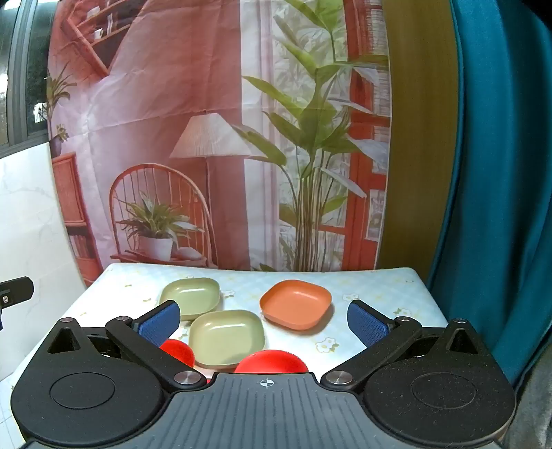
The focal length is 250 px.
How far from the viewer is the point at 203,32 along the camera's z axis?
0.511m

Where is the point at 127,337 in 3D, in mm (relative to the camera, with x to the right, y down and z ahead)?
(-45, 31, 72)

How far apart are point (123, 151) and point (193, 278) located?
1.519 feet

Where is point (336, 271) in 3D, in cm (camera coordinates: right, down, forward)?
(21.1, 8.9, 73.6)

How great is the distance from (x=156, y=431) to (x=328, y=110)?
2.172 ft

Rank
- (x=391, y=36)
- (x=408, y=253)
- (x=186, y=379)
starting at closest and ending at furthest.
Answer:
(x=186, y=379) → (x=391, y=36) → (x=408, y=253)

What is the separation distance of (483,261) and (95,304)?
3.053ft

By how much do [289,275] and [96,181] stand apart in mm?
725

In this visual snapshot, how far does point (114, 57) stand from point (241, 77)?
0.448 meters

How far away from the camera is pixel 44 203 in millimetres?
847

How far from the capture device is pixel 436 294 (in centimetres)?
61.8

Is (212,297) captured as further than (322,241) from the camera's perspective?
No

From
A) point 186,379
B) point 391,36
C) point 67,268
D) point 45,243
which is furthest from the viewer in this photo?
point 67,268

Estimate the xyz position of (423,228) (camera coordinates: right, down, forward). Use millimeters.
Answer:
(484, -38, 681)

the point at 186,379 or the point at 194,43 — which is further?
the point at 194,43

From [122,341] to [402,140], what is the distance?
2.346 feet

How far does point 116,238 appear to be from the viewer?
2.770ft

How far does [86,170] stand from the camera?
0.740 metres

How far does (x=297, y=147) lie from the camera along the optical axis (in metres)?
0.621

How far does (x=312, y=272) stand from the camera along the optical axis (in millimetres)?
762

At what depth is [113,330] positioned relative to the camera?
0.244 feet

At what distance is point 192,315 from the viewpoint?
0.513m

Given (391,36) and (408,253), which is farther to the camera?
(408,253)
